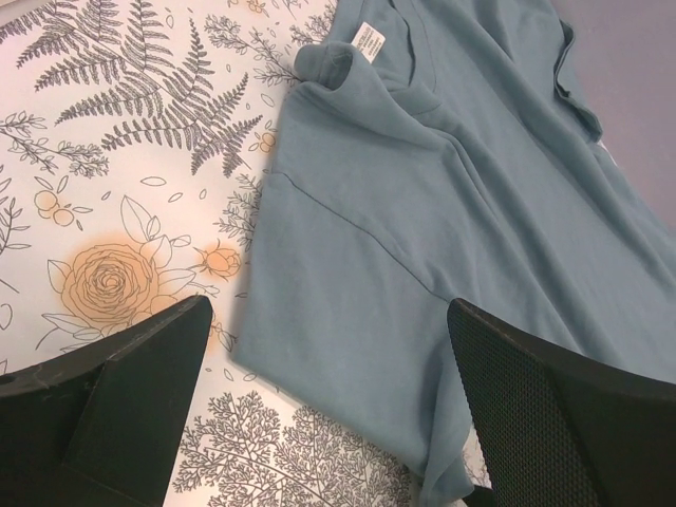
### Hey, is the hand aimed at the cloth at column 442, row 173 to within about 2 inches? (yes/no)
no

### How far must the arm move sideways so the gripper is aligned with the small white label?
Estimate: 1.2 inches to the right.

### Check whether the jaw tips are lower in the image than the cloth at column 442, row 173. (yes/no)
Yes.

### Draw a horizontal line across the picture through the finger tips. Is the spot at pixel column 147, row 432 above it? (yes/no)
No.

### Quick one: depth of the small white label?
The depth is 11.9 inches.

